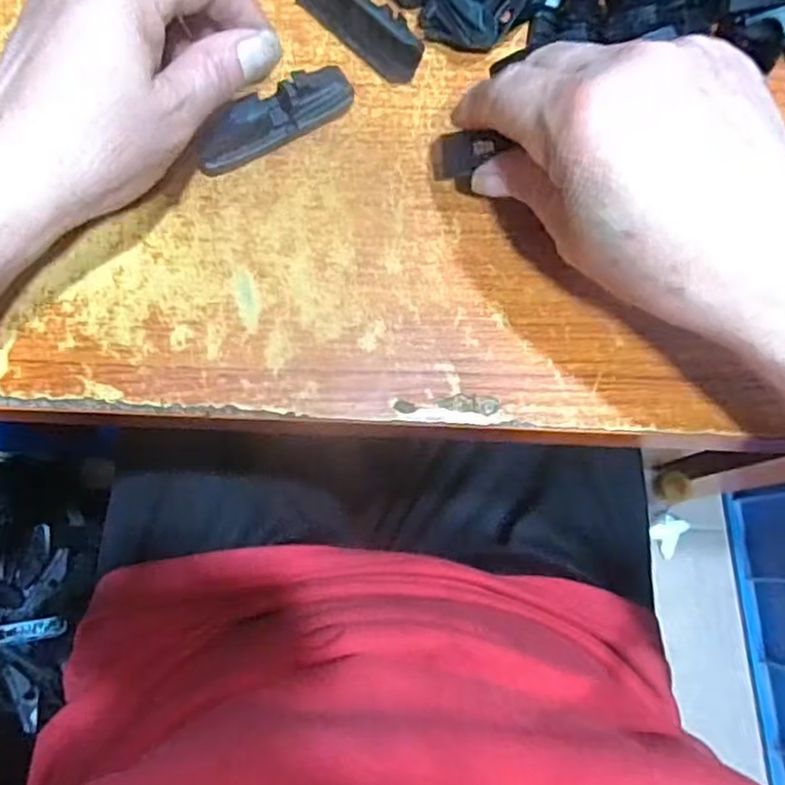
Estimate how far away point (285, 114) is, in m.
0.287
